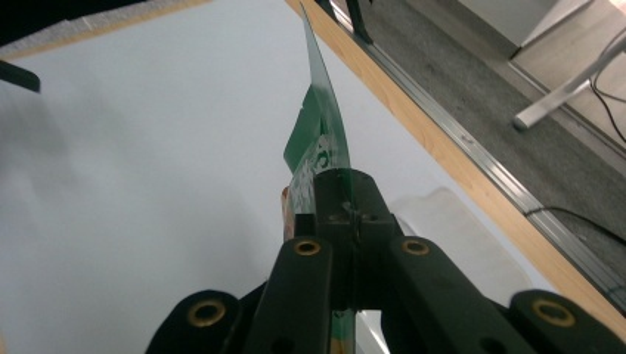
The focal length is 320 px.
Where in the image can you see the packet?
(318, 139)

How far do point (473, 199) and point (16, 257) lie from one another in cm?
53.3

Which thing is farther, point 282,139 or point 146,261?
point 282,139

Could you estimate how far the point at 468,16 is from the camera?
5.096 ft

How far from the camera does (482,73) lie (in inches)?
55.11

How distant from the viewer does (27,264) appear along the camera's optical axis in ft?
1.07

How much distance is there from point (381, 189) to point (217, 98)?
0.25m

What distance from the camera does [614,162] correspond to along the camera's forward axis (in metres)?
1.27

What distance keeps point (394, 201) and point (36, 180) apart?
422 millimetres

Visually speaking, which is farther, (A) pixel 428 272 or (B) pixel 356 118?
(B) pixel 356 118

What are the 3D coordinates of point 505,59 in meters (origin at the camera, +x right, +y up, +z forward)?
(0.881, 0.534, 1.454)

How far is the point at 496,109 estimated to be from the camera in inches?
51.88

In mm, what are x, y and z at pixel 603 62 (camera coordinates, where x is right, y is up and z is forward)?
(1115, 438, 1224)

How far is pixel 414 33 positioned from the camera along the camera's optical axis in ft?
4.81

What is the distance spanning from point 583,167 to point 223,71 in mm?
1430

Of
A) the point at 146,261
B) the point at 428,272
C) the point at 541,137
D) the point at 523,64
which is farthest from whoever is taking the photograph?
the point at 523,64

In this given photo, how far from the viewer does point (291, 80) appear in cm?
46.9

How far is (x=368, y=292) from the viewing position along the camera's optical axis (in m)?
0.08
